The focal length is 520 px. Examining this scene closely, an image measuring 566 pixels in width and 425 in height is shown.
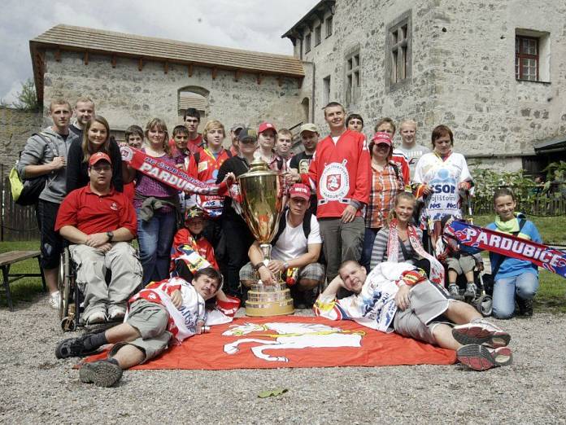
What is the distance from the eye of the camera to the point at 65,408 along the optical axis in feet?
9.00

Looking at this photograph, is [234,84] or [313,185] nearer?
[313,185]

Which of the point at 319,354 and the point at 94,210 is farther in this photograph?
the point at 94,210

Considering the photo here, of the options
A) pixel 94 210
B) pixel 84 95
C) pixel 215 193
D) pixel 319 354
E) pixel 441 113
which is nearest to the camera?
pixel 319 354

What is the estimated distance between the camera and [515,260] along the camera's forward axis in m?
5.18

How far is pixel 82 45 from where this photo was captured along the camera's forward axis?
19066 millimetres

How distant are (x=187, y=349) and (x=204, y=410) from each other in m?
1.22

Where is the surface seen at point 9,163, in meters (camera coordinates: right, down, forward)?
(-11.51, -2.07, 21.91)

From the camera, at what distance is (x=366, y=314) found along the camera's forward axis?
4.57 m

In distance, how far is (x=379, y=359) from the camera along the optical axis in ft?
11.7

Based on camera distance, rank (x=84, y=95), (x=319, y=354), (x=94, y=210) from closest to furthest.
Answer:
(x=319, y=354)
(x=94, y=210)
(x=84, y=95)

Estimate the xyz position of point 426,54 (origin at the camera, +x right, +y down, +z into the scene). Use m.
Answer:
(3.84, -4.21, 13.88)

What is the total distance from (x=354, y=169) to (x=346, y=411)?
3.04 m

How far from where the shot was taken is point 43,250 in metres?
5.25

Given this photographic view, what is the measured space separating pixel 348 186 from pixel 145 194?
2.08 meters

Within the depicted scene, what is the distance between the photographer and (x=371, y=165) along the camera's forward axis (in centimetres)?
545

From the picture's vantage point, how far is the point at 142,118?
66.7 feet

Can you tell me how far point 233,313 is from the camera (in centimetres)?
500

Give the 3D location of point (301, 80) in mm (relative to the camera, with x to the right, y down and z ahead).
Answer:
(803, -5790, 22762)

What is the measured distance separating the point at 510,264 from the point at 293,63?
63.0 ft

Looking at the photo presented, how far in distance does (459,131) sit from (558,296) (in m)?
8.62

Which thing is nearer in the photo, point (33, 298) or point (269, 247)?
point (269, 247)

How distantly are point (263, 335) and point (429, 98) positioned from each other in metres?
11.1
